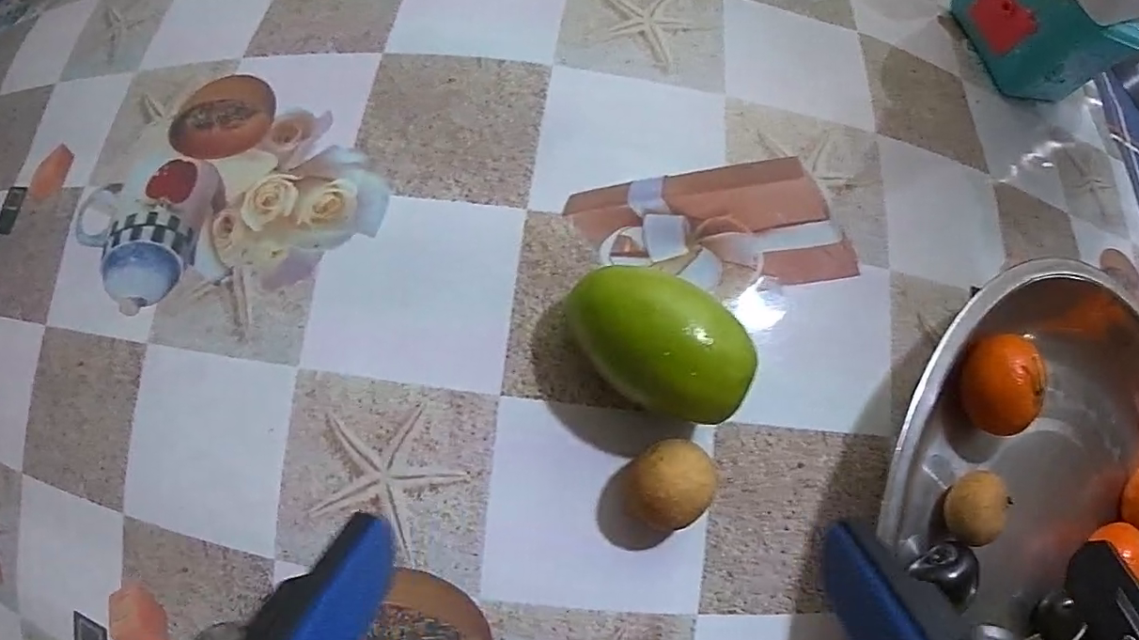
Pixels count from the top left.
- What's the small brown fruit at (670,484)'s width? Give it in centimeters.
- 2.8cm
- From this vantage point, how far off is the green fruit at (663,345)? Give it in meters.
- 0.149m
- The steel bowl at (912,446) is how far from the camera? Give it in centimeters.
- 15.0cm
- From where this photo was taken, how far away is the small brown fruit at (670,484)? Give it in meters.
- 0.150m
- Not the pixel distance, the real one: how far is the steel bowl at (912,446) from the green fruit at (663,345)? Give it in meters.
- 0.080m
